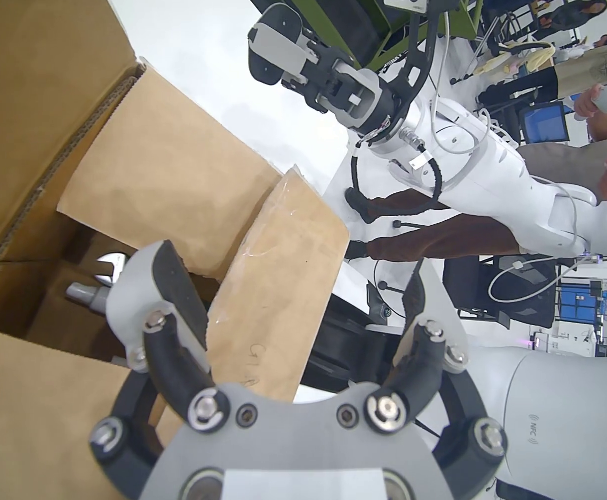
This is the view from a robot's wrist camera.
range to the spot at (81, 160) (millimetres)	136
range to the spot at (176, 223) (millimetres)	167
range to the spot at (476, 165) (millimetres)	295
range to the spot at (245, 206) (millimetres)	198
range to the spot at (470, 181) (millimetres)	313
range to the spot at (391, 57) (millimetres)	715
camera-to-spot at (168, 364) distance (millimetres)	67
the spot at (81, 160) to the spot at (476, 165) dist (millimetres)	394
